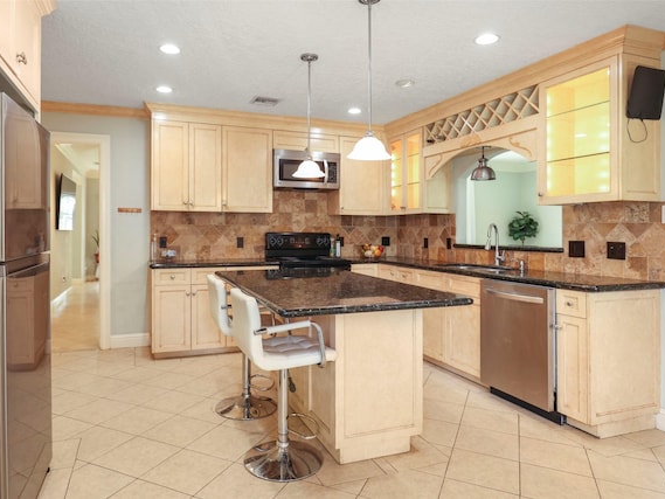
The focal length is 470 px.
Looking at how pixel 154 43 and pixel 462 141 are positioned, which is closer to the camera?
pixel 154 43

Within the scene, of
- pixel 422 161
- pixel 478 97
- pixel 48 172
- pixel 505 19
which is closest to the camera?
pixel 48 172

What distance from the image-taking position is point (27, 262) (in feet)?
5.95

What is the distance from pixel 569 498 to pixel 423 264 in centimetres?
253

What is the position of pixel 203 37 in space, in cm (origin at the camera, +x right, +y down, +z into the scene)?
(-82, -135, 298)

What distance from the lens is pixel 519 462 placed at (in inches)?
97.2

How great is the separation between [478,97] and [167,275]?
3208 millimetres

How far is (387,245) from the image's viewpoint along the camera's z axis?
5.91 meters

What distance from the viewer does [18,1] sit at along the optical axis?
2026 mm

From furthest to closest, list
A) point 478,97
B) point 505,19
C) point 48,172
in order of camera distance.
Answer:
point 478,97, point 505,19, point 48,172

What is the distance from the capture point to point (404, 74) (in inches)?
144

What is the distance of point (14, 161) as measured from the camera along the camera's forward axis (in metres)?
1.65

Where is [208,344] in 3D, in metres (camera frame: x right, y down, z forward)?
(-1.21, 0.92, 4.55)

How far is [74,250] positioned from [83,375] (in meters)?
7.23

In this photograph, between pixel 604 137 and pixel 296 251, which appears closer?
pixel 604 137

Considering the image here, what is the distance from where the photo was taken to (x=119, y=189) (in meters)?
4.74

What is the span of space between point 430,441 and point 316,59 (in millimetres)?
2622

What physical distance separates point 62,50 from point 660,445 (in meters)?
4.48

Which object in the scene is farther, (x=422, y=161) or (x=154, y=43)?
(x=422, y=161)

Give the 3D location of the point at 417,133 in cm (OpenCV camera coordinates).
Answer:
(89, -121, 492)

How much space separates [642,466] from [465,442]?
2.85 ft

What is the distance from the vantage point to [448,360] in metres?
4.00

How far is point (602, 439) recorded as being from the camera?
9.05 feet
